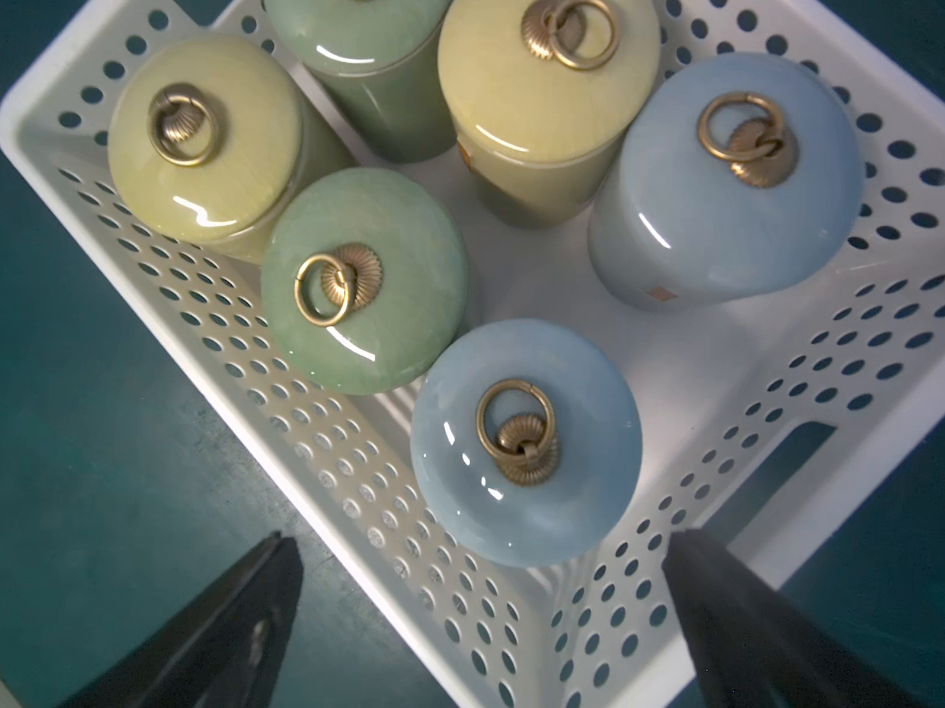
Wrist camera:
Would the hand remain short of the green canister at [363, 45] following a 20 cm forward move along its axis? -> no
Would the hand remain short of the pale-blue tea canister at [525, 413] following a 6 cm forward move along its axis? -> no
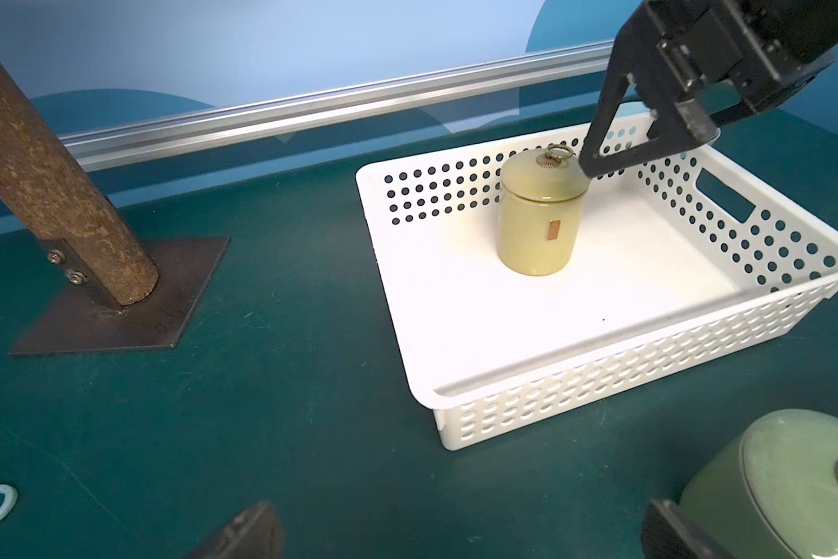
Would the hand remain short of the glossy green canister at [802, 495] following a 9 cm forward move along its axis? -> no
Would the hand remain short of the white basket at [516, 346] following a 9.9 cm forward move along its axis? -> yes
